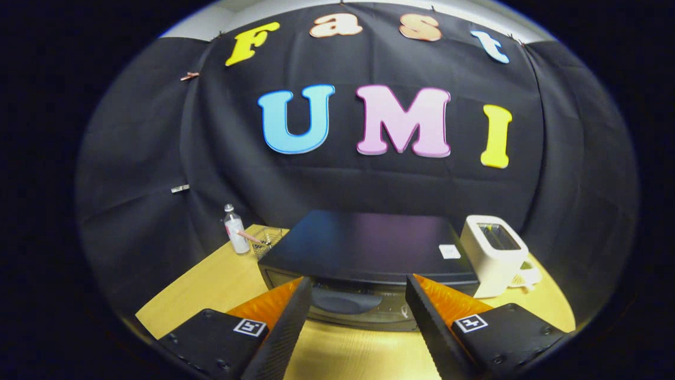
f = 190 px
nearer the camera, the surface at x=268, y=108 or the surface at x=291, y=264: the surface at x=291, y=264
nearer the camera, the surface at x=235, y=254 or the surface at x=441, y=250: the surface at x=441, y=250
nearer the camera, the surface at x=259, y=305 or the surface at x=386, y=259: the surface at x=259, y=305
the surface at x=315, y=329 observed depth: 292 mm
